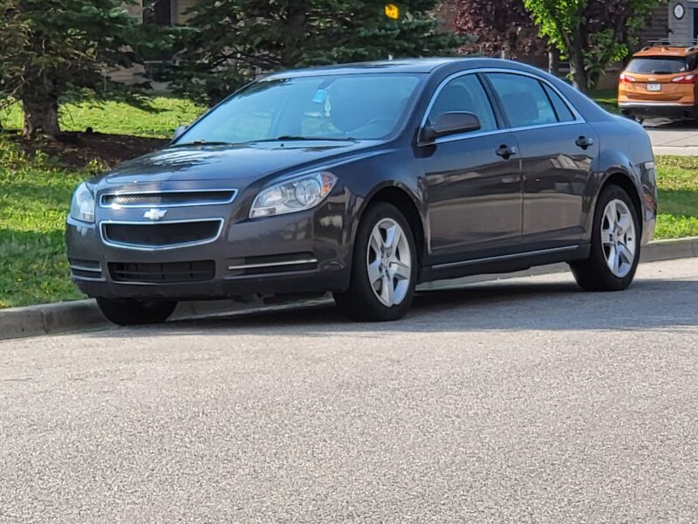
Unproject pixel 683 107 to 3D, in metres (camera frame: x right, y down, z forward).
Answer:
(7.37, -3.39, 35.16)

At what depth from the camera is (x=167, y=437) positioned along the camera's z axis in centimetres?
616

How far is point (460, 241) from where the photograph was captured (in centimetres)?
1012

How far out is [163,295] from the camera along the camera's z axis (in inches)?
362

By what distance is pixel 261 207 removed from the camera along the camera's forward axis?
9023mm

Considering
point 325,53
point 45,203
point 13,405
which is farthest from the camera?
point 325,53

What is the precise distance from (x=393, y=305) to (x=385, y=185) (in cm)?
72

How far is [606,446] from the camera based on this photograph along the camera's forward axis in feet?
19.8

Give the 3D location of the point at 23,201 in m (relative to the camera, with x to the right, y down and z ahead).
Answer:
(-2.97, -0.56, 14.62)

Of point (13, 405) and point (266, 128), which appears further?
point (266, 128)

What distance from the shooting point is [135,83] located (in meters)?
18.7

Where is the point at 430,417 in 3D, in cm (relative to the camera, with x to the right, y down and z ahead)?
(34, 64, 656)

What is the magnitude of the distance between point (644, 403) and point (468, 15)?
3817cm

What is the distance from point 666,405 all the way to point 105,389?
8.13 feet

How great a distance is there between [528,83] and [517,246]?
1.36 metres

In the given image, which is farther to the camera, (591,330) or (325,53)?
(325,53)

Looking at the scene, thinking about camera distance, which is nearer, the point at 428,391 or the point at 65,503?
the point at 65,503

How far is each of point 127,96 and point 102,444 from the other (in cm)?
1268

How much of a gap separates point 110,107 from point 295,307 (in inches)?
705

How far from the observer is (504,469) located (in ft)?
18.7

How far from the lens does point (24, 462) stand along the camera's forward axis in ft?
19.0

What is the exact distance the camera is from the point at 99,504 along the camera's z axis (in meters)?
5.23

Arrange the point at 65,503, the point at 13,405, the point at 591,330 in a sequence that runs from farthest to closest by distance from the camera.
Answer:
the point at 591,330 > the point at 13,405 > the point at 65,503
